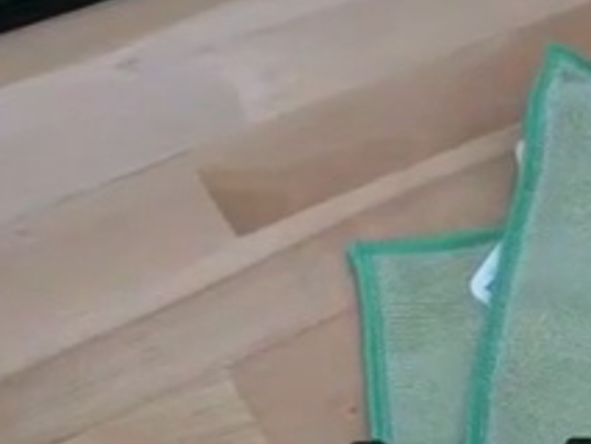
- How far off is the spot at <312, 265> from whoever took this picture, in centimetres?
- It's about 31.8 cm away.
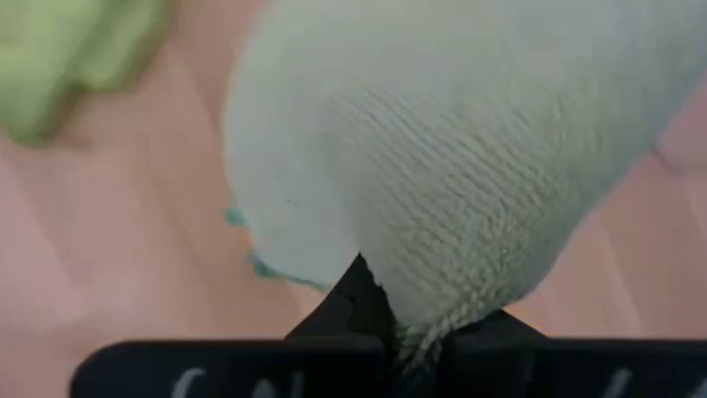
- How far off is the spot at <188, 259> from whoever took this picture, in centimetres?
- It's about 26.1 cm away.
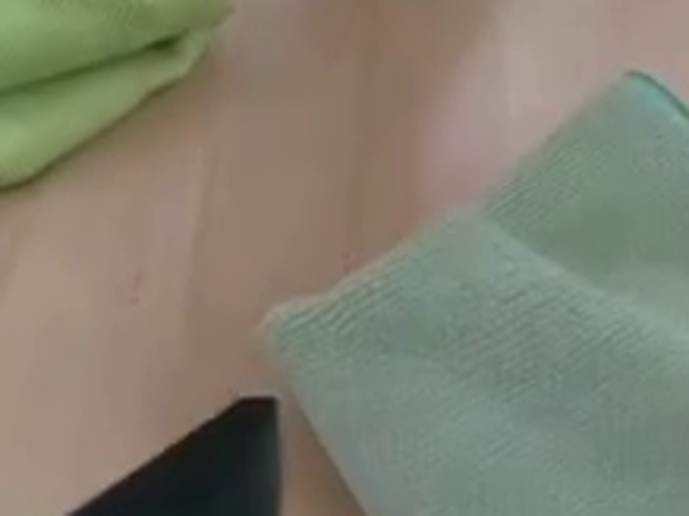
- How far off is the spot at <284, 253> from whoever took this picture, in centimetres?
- It's about 29.8 cm away.
